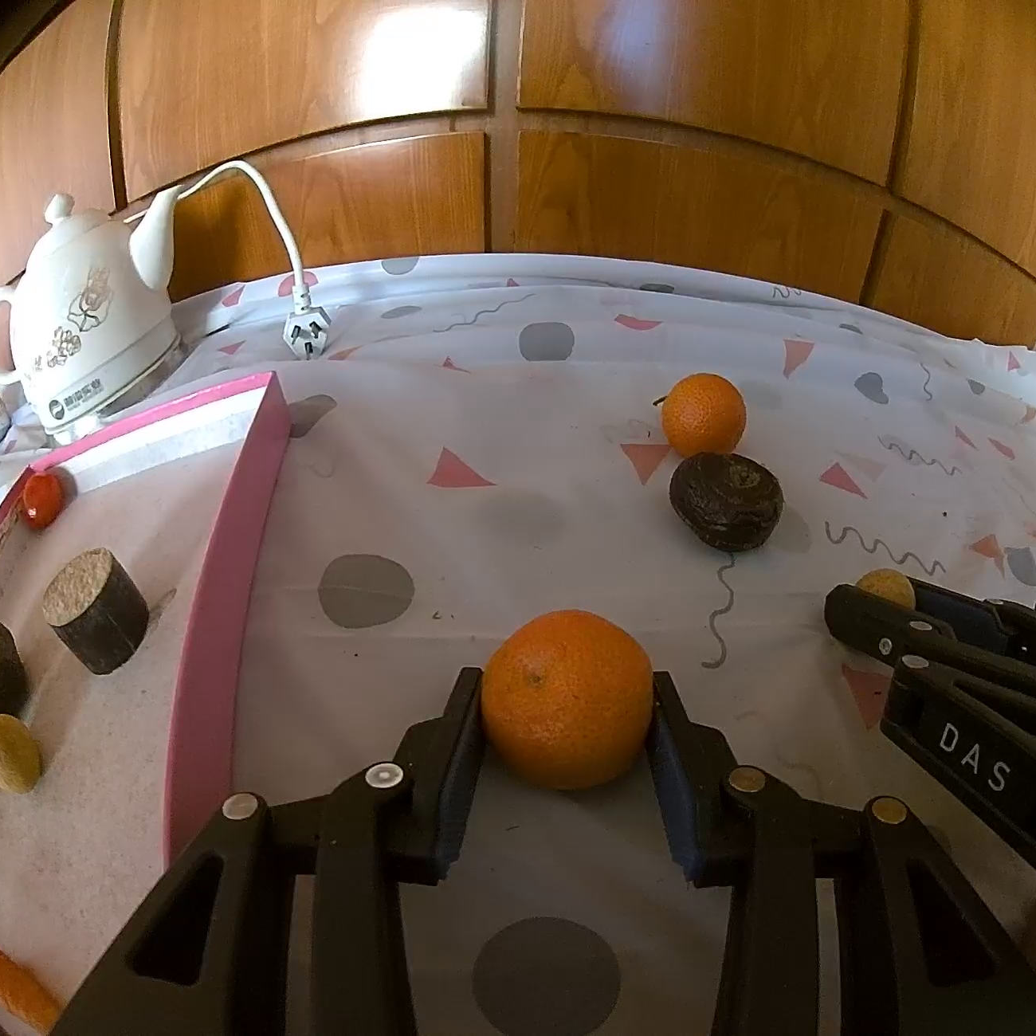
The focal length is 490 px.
the orange @ (567, 688) measured width - 3.7cm
the orange @ (567, 688)–the tan fruit @ (886, 584) distance - 11.6cm
depth reading for the tan fruit @ (886, 584) - 13.7cm
